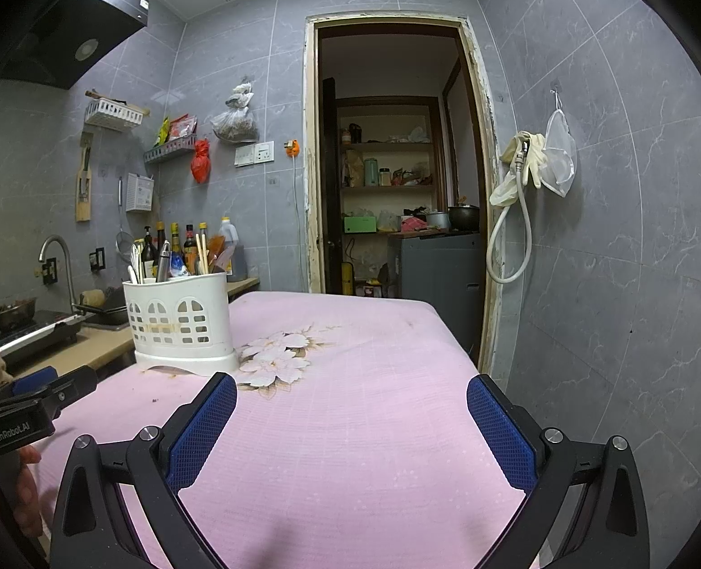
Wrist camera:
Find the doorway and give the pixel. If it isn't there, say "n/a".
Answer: (396,174)
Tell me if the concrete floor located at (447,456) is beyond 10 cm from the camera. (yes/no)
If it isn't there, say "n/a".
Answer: n/a
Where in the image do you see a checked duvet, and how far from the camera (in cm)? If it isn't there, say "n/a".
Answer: n/a
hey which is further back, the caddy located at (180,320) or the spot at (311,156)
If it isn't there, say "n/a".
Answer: the spot at (311,156)
